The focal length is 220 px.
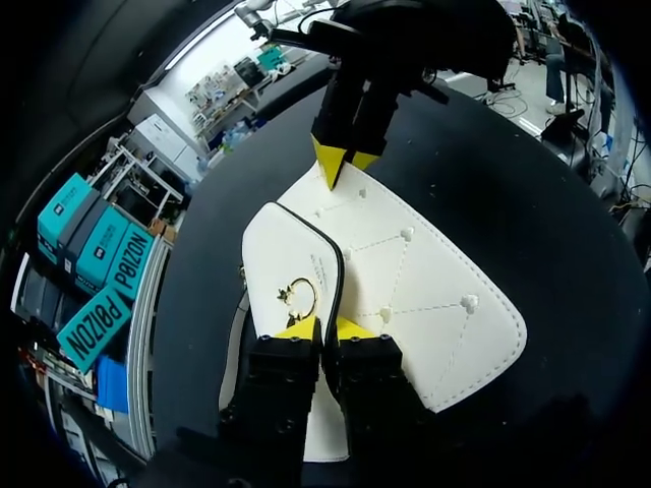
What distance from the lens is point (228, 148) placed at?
11.651 ft

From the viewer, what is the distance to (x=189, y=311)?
27.7cm

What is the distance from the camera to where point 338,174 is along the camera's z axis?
0.157m

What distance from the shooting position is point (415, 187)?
0.183 metres

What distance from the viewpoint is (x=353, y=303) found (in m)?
0.113

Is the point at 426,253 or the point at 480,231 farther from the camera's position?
the point at 480,231

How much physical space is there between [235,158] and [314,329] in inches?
23.90

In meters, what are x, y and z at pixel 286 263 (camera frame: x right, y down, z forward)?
(-0.026, 0.015, 0.142)

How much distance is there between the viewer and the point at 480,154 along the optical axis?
16.0cm

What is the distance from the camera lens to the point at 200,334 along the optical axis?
0.771ft

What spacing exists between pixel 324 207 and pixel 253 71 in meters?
4.797

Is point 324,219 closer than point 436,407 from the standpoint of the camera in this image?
No

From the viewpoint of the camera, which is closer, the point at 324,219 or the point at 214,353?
the point at 324,219

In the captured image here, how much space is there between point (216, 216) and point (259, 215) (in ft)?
0.886

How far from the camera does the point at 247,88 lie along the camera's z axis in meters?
3.448

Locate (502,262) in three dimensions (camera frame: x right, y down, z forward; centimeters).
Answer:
(12.4, 1.4, 11.1)

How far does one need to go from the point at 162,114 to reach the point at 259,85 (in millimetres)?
2314

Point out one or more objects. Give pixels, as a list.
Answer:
- gold ring clasp (302, 294)
